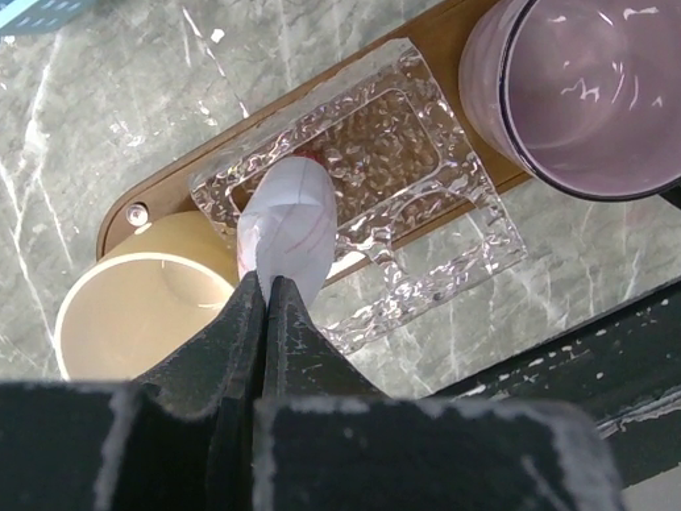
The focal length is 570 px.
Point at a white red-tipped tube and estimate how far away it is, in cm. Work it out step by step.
Location: (289, 219)
Edges: (237, 226), (336, 232)
Size in the image = √((336 − 237)² + (232 − 226)²) = 99 px
Real size ≈ 3.2 cm
Depth = focal length × real size / size in the image = 570 × 3.2 / 99 = 18.4 cm
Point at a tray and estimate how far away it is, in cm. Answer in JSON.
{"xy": [156, 192], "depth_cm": 30.6}
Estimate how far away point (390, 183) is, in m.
0.218
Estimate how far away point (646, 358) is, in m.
0.351
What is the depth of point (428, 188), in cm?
21.8
